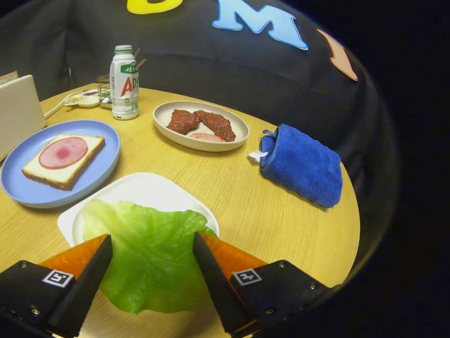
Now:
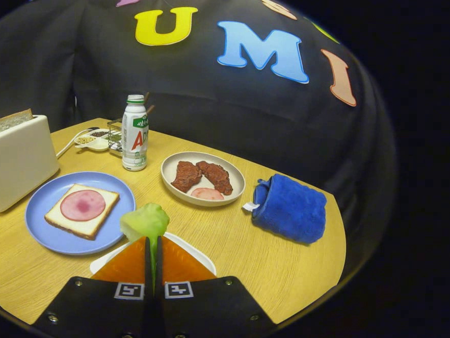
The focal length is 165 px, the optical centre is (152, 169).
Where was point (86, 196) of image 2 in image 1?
[68, 143]
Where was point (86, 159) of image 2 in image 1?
[75, 115]
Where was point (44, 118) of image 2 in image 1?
[29, 76]
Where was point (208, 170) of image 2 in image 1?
[207, 118]
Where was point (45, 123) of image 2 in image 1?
[30, 81]
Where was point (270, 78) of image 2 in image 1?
[268, 42]
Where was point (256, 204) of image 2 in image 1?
[263, 152]
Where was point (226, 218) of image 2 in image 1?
[230, 166]
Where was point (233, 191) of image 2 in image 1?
[236, 137]
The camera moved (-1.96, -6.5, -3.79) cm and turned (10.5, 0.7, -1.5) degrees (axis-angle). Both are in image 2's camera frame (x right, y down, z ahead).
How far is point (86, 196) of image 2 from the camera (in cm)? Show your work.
In image 1: (68, 143)
Lens distortion: too large to triangulate
Depth by eye ~ 28.3 cm
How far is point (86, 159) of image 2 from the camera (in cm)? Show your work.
In image 1: (75, 115)
Lens distortion: too large to triangulate
Depth by eye ~ 45.8 cm
